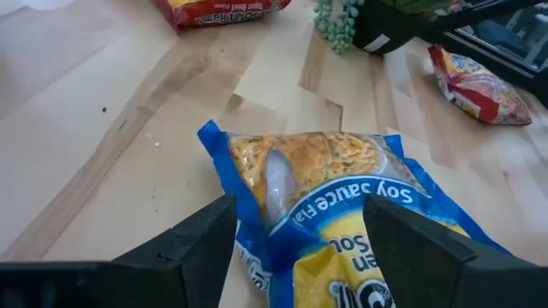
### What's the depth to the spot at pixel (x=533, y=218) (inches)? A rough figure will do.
9 in

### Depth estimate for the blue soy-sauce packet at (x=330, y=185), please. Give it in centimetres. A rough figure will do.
14 cm

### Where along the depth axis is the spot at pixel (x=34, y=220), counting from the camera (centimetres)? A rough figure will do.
11 cm

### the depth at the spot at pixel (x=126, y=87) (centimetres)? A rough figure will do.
17 cm

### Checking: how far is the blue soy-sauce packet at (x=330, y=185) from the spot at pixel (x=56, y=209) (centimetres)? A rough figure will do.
12 cm

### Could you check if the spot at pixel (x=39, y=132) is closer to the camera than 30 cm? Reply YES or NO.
YES

